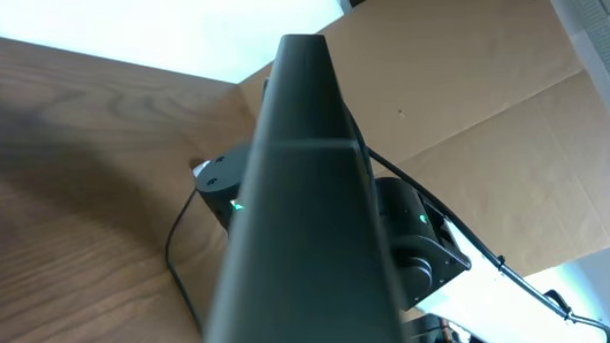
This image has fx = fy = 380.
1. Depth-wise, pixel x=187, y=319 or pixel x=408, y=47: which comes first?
pixel x=187, y=319
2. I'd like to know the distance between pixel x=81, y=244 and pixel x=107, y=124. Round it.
about 19 cm
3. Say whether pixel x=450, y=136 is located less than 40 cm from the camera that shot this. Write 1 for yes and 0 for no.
0
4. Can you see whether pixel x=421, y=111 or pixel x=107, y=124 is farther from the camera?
pixel x=421, y=111
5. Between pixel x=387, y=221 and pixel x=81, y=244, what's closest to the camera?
pixel x=387, y=221
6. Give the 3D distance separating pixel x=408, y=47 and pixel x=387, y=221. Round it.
about 79 cm
